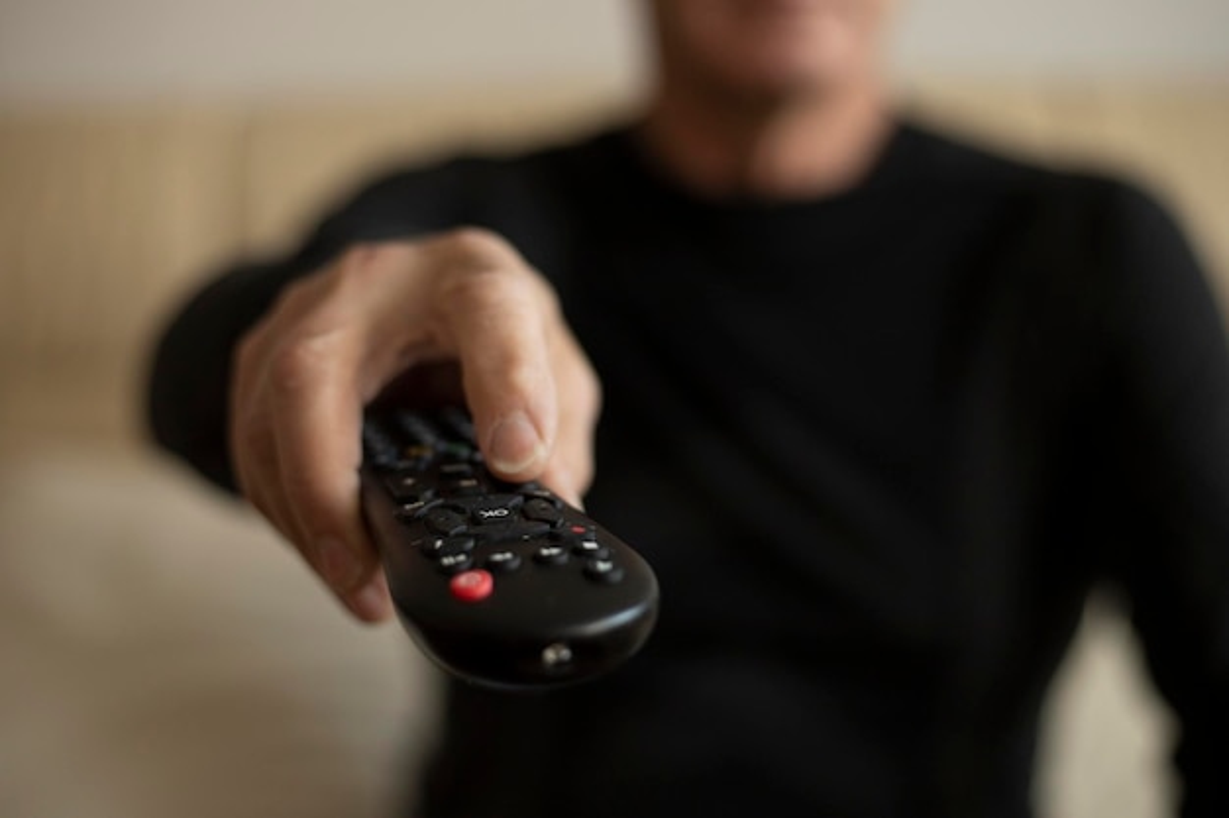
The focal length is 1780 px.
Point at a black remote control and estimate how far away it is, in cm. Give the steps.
Location: (497, 562)
Edges: (364, 448), (619, 664)
Span in the image = √((619 - 364)² + (664 - 448)²) = 334 px
True span ≈ 6.2 cm
Depth = focal length × true span / span in the image = 1780 × 6.2 / 334 = 33.0 cm
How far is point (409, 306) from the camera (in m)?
0.40
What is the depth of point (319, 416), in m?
0.37
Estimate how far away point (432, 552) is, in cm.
33.7
